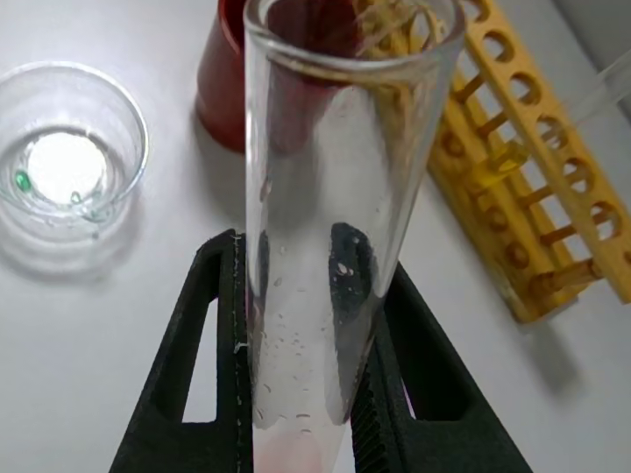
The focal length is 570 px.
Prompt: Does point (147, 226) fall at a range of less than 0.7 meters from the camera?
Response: Yes.

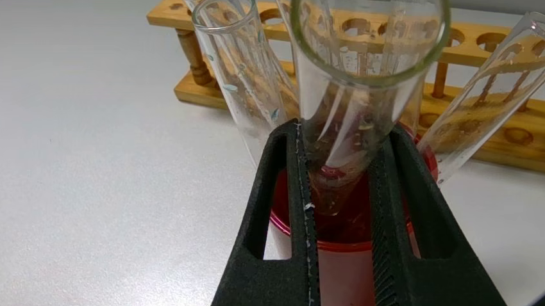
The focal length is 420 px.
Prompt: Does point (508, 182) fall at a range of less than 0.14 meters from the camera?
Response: No.

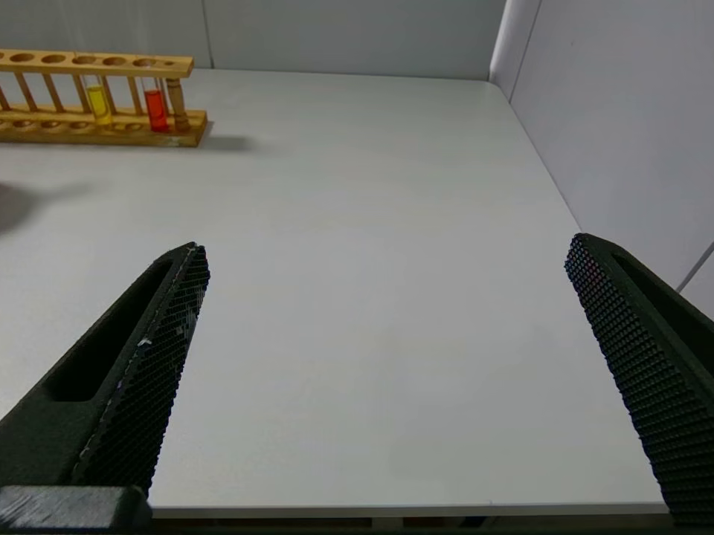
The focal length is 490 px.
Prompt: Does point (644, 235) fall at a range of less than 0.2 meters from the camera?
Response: No.

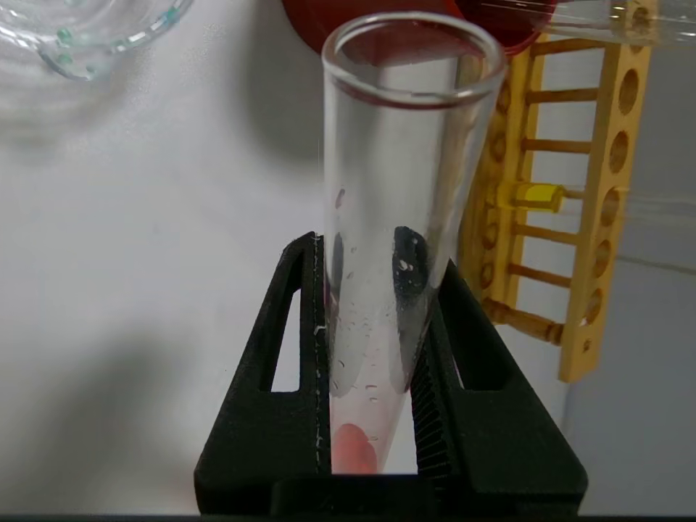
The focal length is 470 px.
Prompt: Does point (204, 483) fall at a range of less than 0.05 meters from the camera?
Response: No.

